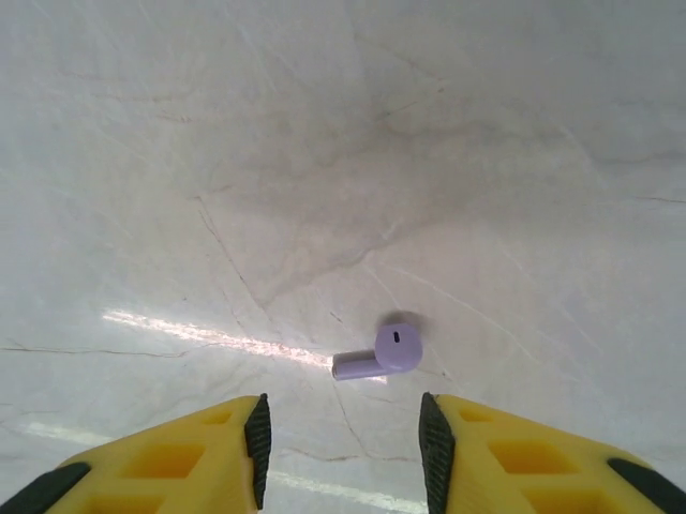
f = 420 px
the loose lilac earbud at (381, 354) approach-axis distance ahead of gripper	4.4 cm.
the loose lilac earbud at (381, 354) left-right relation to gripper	Right.
